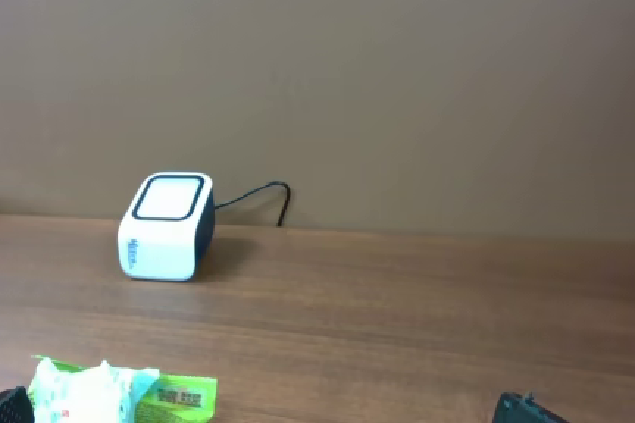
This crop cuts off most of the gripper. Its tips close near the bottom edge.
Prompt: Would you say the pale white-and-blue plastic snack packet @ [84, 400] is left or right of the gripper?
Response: left

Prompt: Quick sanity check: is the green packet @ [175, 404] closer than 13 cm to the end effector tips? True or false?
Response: false

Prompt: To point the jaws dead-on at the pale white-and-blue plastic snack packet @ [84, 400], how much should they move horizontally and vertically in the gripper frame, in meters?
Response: 0.108 m left, 0.137 m down

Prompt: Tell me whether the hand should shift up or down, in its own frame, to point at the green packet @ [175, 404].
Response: down

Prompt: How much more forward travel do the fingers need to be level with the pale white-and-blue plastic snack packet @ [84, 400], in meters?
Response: 0.149 m

